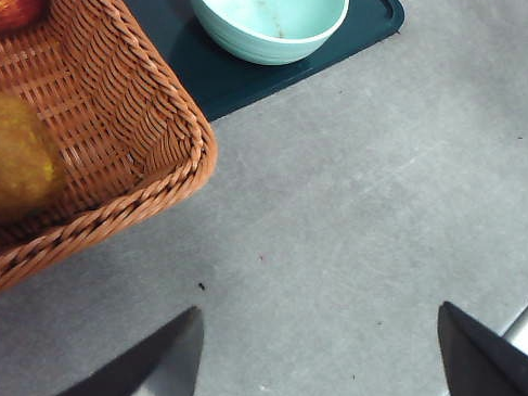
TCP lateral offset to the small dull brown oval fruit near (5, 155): left: 15.7 centimeters
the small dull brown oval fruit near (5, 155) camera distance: 24.3 centimeters
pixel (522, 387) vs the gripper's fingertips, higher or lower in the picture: lower
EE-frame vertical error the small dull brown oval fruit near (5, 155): up: 0.6 centimeters
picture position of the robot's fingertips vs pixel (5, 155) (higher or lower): lower
